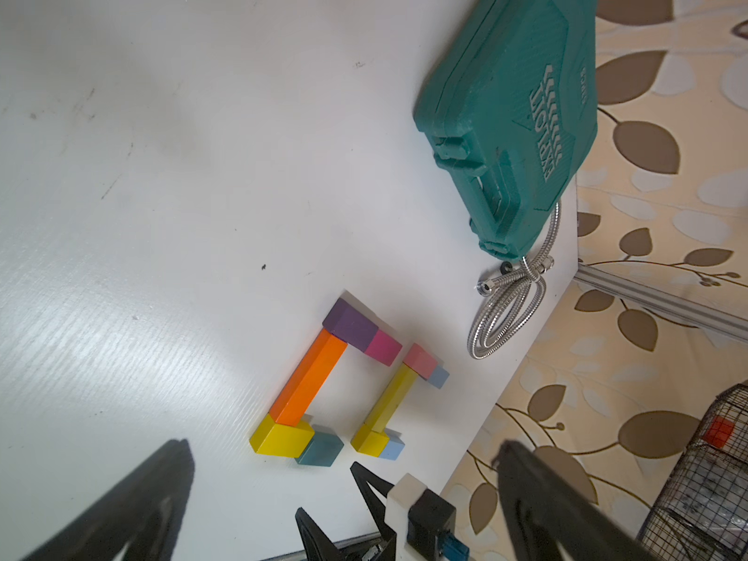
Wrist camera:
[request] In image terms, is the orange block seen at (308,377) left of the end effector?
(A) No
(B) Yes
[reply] B
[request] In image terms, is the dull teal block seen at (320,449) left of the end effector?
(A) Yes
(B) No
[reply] A
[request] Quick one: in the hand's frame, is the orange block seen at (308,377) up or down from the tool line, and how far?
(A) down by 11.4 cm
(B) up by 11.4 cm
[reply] A
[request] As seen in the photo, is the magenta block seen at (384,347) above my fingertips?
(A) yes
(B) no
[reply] A
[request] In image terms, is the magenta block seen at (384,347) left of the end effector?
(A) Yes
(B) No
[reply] B
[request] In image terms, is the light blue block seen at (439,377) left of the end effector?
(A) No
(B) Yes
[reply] A
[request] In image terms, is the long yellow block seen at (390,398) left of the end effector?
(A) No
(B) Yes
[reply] A
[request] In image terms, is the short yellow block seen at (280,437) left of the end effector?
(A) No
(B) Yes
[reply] B
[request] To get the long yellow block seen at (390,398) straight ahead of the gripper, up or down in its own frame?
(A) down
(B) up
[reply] A
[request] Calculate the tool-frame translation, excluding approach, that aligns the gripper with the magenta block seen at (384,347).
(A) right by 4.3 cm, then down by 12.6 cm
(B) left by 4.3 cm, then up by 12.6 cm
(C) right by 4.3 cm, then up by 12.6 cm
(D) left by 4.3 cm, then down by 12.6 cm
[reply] A
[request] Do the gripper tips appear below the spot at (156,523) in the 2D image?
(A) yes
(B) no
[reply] B
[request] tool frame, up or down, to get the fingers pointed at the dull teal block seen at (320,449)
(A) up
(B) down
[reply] B
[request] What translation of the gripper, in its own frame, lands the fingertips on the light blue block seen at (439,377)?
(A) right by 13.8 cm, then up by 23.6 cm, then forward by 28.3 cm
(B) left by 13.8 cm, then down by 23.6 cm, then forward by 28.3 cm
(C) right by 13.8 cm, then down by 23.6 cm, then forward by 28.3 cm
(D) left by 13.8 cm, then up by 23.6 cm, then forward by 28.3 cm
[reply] C
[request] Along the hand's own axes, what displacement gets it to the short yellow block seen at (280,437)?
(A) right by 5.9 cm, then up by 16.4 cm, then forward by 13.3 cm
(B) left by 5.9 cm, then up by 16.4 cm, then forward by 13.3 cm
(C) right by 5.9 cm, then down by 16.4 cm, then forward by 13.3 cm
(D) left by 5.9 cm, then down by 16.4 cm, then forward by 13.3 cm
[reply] D
